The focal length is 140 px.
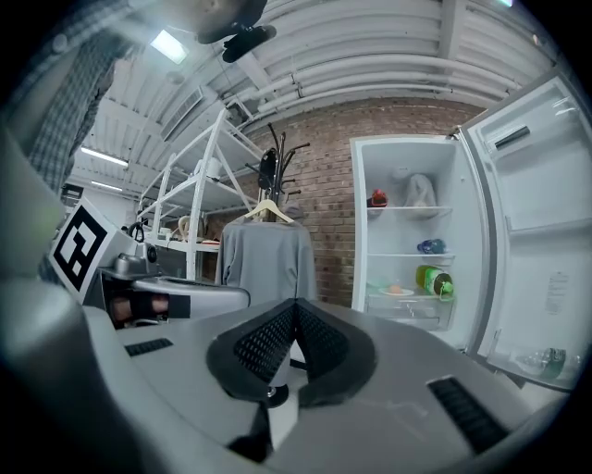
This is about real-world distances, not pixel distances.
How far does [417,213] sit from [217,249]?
3.691 ft

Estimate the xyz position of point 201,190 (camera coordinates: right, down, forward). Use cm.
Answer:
(-54.1, -24.1, 68.3)

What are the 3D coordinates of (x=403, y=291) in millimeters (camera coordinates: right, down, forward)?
(458, 250, 490)

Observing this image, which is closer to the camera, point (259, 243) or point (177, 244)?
point (259, 243)

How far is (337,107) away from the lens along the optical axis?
43.63 inches

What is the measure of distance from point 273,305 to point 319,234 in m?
0.978

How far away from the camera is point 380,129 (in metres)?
0.919

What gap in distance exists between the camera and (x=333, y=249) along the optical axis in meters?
0.999

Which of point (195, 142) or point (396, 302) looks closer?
point (396, 302)

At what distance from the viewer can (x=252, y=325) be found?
62 millimetres

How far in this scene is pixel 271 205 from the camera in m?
0.672

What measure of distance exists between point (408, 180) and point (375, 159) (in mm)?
256

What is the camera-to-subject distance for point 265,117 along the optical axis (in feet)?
4.810

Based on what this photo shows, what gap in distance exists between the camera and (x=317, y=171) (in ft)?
3.649

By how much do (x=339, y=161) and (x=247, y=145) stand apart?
815 millimetres

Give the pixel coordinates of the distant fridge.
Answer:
(407, 242)

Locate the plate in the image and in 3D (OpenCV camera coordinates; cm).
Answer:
[406,292], at (45.9, 24.8, 47.3)

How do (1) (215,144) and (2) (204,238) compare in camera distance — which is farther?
(2) (204,238)

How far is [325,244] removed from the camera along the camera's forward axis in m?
1.030
